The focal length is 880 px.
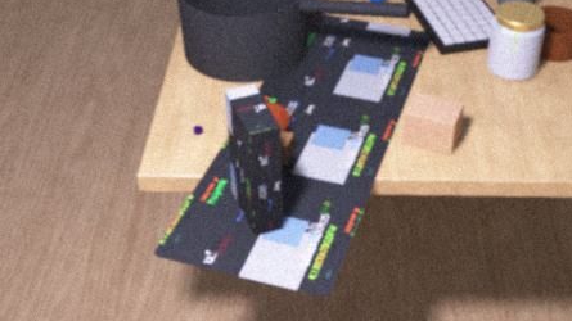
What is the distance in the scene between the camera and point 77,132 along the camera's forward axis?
2.234m

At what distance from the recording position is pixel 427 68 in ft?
4.422

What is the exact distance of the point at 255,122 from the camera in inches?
38.95

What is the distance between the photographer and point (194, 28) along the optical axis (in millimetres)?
1293

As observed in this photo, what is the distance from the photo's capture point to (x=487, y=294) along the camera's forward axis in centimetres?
179.9

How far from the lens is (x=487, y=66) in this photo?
1.337m

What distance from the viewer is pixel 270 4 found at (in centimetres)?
144.5

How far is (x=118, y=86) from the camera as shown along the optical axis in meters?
2.384
